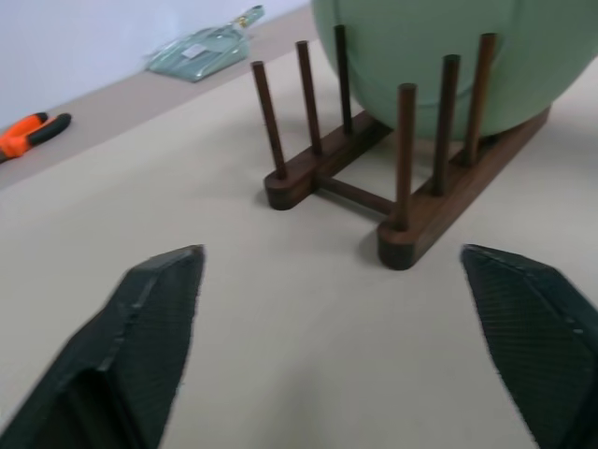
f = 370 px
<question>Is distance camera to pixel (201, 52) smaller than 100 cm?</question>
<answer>yes</answer>
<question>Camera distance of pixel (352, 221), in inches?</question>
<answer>The depth is 9.0 in.</answer>
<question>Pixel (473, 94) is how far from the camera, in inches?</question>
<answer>7.9 in or so.</answer>
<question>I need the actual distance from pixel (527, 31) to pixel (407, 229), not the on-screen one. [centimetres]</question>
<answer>Estimated: 11.1 cm.</answer>
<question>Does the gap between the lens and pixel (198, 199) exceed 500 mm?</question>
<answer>no</answer>
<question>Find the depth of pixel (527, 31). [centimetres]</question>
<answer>It's 17.5 cm away.</answer>
